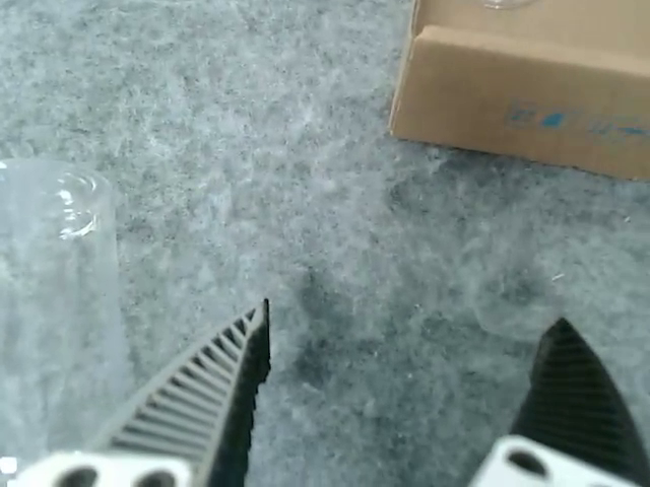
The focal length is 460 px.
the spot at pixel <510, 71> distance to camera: 11 centimeters
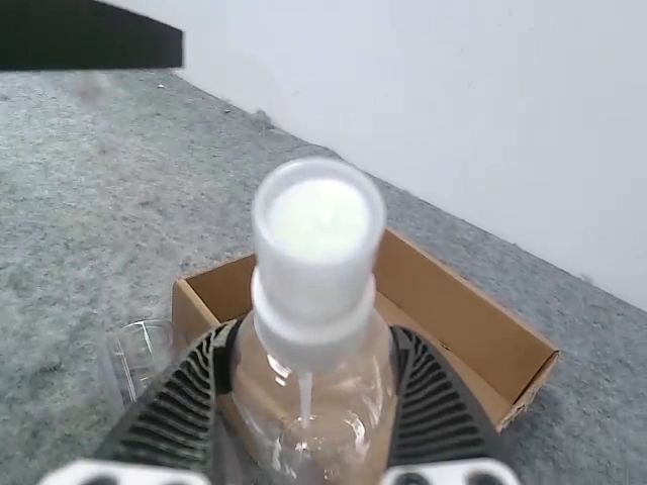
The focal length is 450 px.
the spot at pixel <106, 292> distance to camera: 33 centimeters
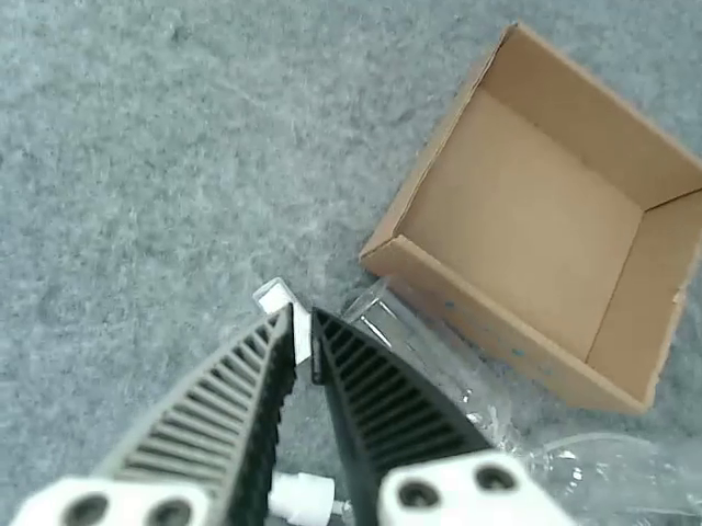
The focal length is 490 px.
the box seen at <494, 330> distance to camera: 24 centimeters
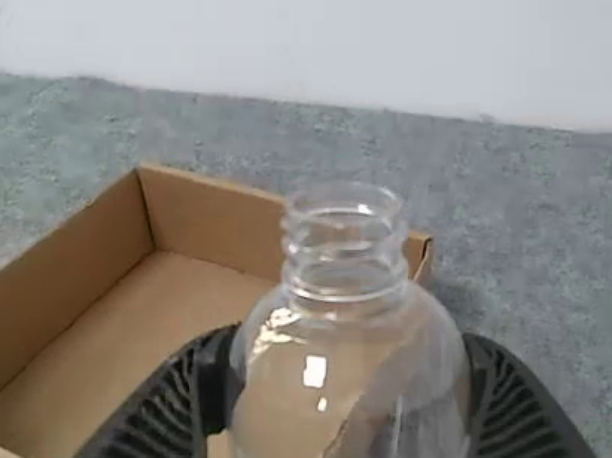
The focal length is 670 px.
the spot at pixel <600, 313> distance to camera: 31 centimeters
